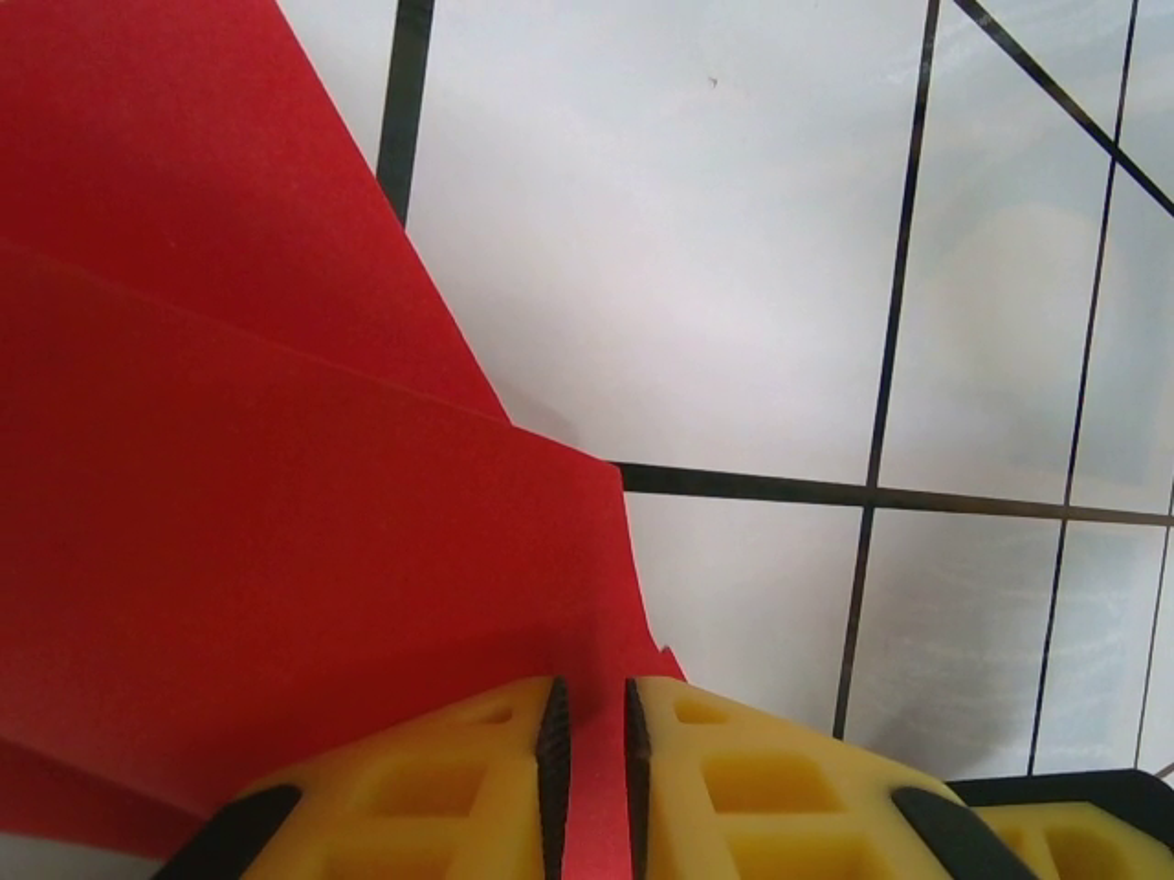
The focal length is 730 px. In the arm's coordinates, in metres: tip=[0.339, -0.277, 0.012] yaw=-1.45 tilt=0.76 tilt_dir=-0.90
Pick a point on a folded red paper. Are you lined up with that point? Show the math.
Folded red paper: pixel (276, 550)
Spot straight below the gripper: (586, 703)
Error right in the image ≈ -0.038 m
Error up in the image ≈ 0.027 m
Image right, in the arm's axes = (cos(yaw), sin(yaw)) = (cos(-1.45), sin(-1.45)) = (0.121, -0.993)
Image up, in the arm's axes = (-sin(yaw), cos(yaw)) = (0.993, 0.121)
Move = error right · image right + error up · image up = -0.038 · (0.121, -0.993) + 0.027 · (0.993, 0.121) = (0.022, 0.041) m
New position = tip + move = (0.339, -0.277) + (0.022, 0.041) = (0.361, -0.236) m
Distance to move = √(0.022² + 0.041²) = 0.047 m
Lined up (within 0.02 m)? 0.047 ≥ 0.02, so no
